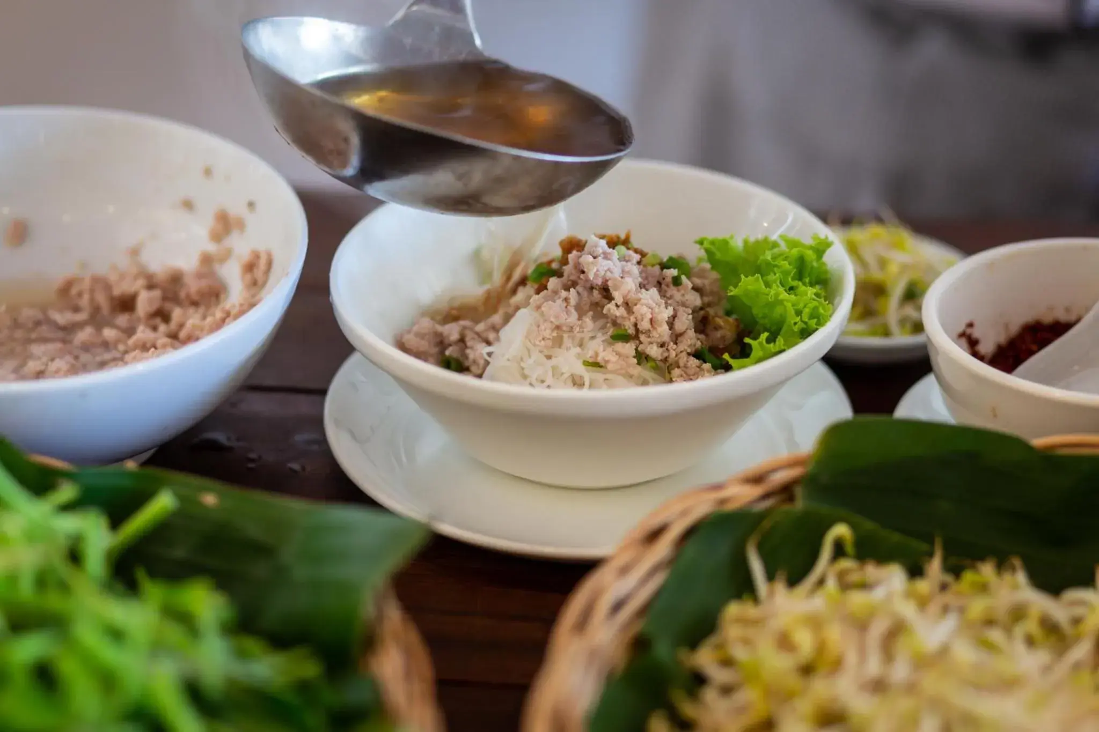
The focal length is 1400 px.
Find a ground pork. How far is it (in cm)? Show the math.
Pixel: (591, 306)
Endpoints: (397, 339), (723, 303)
Size in pixels = √((723 - 397)² + (339 - 303)²) = 328 px
True size ≈ 10.9 cm
Depth = focal length × true size / size in pixels = 1400 × 10.9 / 328 = 46.5 cm
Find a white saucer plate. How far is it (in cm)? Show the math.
Pixel: (518, 503)
Endpoints: (342, 467), (848, 415)
Size in pixels = √((848 - 342)² + (467 - 415)²) = 509 px
True size ≈ 16.6 cm
Depth = focal length × true size / size in pixels = 1400 × 16.6 / 509 = 45.7 cm
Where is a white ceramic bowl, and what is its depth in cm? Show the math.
Pixel: (573, 419)
Endpoints: (344, 332), (845, 318)
Size in pixels = √((845 - 344)² + (332 - 318)²) = 501 px
True size ≈ 15.9 cm
Depth = focal length × true size / size in pixels = 1400 × 15.9 / 501 = 44.4 cm
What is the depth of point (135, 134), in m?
0.532
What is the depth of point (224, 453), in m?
0.467
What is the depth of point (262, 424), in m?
0.484
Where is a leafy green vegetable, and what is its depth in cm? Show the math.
Pixel: (771, 290)
Endpoints: (747, 238), (796, 345)
Size in pixels = √((796 - 747)² + (345 - 238)²) = 118 px
True size ≈ 4.0 cm
Depth = focal length × true size / size in pixels = 1400 × 4.0 / 118 = 47.5 cm
